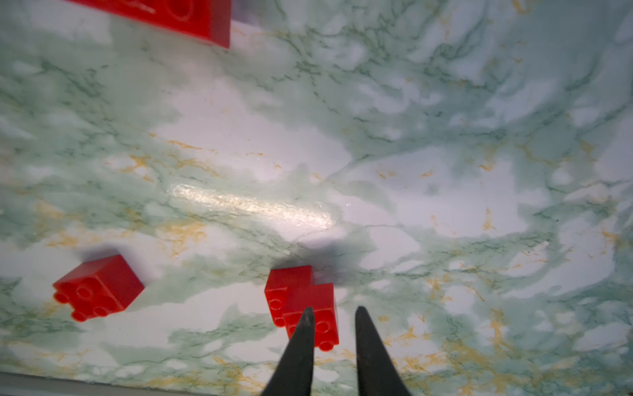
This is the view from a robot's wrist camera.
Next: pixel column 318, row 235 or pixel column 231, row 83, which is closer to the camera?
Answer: Measured from the camera, the closer of pixel column 318, row 235 and pixel column 231, row 83 is pixel column 231, row 83.
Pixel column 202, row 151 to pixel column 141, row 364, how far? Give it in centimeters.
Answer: The vector from pixel column 202, row 151 to pixel column 141, row 364 has a length of 20.6cm.
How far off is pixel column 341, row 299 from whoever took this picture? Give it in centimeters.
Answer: Measured from the camera, pixel column 341, row 299 is 18.1cm away.
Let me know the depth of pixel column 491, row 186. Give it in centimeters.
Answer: The z-distance from the camera to pixel column 491, row 186 is 14.6cm.
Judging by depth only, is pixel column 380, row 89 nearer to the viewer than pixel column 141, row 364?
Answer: yes
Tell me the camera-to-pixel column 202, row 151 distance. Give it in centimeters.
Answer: The camera is separated from pixel column 202, row 151 by 13.3cm.
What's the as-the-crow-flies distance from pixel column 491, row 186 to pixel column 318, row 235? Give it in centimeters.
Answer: The Euclidean distance from pixel column 491, row 186 to pixel column 318, row 235 measures 11.9cm.
